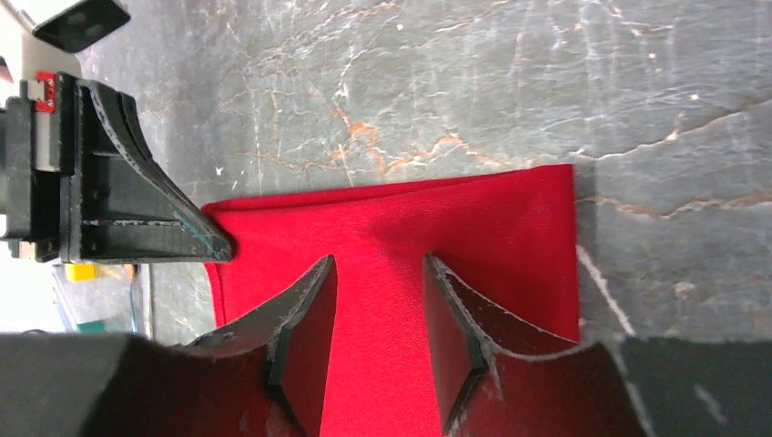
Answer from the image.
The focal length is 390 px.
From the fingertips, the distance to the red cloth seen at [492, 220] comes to 1.8in.
